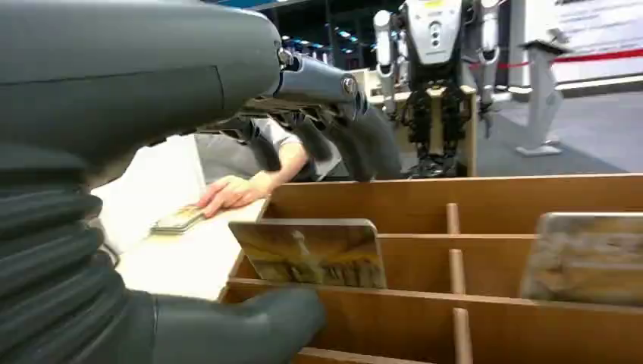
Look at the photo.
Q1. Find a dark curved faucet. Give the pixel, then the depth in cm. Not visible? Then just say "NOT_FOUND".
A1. NOT_FOUND

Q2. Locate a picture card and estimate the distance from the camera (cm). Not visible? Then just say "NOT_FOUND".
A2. 311,254, 10.8 centimeters

